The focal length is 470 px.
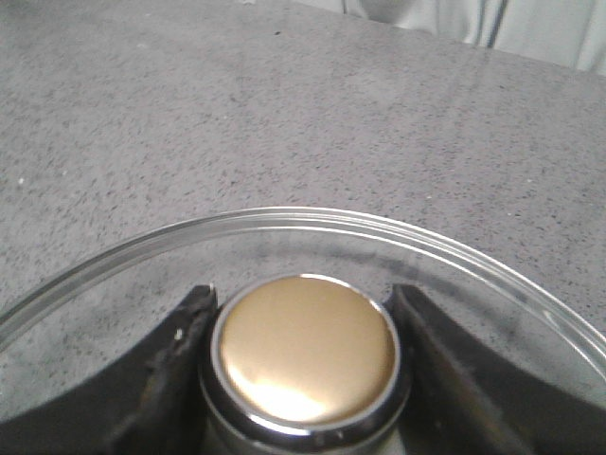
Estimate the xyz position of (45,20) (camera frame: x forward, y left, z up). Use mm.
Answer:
(497, 272, 198)

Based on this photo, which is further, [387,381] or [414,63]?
[414,63]

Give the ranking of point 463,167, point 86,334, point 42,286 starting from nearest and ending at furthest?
point 42,286
point 86,334
point 463,167

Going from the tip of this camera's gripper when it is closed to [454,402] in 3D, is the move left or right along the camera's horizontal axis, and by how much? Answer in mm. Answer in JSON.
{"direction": "right", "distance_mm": 25}

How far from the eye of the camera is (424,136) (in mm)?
372

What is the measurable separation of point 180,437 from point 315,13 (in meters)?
0.543

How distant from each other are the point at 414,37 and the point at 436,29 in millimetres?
26

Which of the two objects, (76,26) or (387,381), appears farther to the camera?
(76,26)

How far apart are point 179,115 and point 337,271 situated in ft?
0.699

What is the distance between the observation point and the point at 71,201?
0.292 m

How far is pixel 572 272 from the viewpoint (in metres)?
0.274

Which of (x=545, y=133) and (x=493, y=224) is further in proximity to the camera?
(x=545, y=133)

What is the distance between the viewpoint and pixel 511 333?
0.697 ft

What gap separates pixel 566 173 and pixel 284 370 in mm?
331

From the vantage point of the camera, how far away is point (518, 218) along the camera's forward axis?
0.306m

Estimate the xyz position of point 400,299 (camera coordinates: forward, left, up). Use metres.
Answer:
(0.105, -0.022, -0.020)

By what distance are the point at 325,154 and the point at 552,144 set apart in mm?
185

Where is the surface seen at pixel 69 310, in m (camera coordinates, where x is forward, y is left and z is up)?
(0.237, 0.118, -0.051)

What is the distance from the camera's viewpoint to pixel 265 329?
0.307 ft

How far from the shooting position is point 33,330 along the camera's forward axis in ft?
0.750

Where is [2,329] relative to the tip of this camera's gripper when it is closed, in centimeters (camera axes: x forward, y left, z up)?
(4.3, 10.2, -0.8)

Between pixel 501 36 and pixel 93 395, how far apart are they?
1.631 ft

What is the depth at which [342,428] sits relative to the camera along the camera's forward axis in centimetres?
7.7

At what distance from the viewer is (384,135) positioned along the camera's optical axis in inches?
14.61

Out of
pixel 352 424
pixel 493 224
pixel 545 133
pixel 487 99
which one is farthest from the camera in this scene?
pixel 487 99

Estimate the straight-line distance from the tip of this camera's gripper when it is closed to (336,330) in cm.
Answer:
2.5

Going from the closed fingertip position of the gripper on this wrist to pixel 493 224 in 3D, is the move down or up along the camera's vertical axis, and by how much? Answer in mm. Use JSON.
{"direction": "up", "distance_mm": 23}
